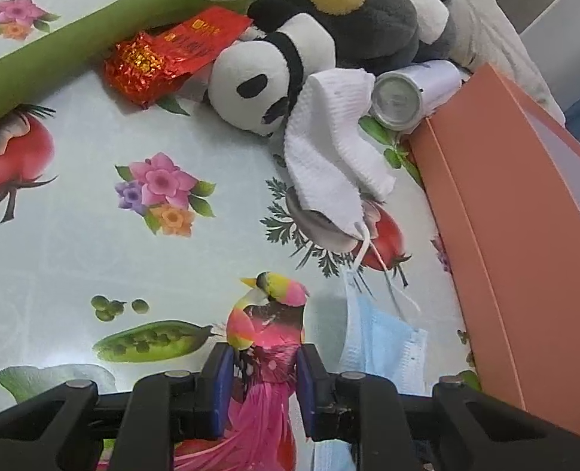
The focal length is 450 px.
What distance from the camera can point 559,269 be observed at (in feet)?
0.874

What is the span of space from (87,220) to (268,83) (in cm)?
13.9

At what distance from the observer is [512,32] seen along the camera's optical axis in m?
1.086

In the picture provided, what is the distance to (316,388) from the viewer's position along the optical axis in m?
0.111

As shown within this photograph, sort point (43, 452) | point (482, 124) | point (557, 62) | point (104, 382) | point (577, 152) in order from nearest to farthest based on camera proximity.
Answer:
point (43, 452) → point (104, 382) → point (482, 124) → point (577, 152) → point (557, 62)

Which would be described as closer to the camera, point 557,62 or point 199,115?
point 199,115

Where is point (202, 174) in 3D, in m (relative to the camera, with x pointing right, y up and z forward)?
(-0.053, 0.037, 0.266)

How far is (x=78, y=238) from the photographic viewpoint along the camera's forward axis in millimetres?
195

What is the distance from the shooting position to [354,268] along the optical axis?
293 mm

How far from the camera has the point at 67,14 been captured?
279 millimetres

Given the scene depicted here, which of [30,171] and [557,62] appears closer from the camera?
[30,171]

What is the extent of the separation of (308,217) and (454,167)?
0.170m

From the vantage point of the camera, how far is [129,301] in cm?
19.4

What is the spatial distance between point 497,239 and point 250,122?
0.206 m

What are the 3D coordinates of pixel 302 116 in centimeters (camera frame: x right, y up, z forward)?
(0.9, 8.1, 29.7)

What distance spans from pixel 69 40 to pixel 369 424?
10.45 inches

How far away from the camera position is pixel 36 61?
21.1cm

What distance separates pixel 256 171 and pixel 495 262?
19.2cm

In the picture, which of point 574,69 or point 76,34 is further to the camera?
point 574,69

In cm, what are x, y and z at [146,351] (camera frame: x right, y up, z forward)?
(-6.2, -5.1, 18.4)

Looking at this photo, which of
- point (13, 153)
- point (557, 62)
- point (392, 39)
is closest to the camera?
point (13, 153)

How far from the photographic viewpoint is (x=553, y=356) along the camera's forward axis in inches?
9.94

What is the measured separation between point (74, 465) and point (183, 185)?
0.651 ft
